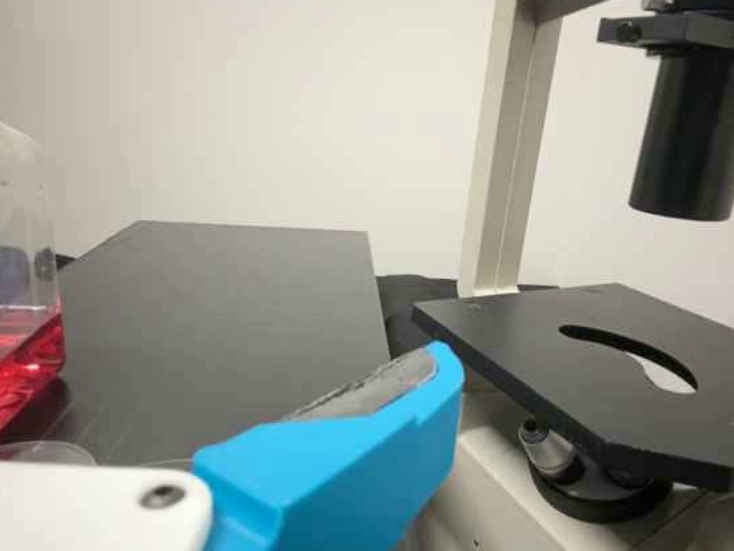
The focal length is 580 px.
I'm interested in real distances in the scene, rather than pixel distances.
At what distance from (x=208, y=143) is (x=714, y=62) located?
3.134 ft

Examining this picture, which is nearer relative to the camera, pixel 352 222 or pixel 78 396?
pixel 78 396

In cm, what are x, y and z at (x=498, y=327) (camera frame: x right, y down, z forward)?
(7.8, 3.1, 34.3)

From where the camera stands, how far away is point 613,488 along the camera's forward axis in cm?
30.9

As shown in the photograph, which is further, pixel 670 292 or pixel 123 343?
pixel 670 292

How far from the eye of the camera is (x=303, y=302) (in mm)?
439

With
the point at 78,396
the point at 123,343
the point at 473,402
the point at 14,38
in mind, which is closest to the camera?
the point at 78,396

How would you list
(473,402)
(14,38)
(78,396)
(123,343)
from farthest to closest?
(14,38)
(473,402)
(123,343)
(78,396)

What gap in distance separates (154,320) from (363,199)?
2.496 ft

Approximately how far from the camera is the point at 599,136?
106.7 centimetres

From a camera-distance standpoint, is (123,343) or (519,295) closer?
(123,343)

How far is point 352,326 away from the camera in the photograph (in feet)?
1.307

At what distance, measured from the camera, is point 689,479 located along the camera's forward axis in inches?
8.89

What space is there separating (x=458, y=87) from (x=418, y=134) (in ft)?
0.350

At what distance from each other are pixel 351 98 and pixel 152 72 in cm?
35.4

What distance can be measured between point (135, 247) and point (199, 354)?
252 mm

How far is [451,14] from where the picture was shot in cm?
100.9

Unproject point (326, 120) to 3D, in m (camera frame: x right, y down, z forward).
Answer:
(-0.074, -0.284, 1.072)

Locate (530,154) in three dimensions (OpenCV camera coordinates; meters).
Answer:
(0.117, -0.087, 0.418)

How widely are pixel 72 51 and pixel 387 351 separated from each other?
0.971 meters

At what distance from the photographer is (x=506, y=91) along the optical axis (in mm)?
394

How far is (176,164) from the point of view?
1103mm

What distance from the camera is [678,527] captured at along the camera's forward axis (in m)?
0.301
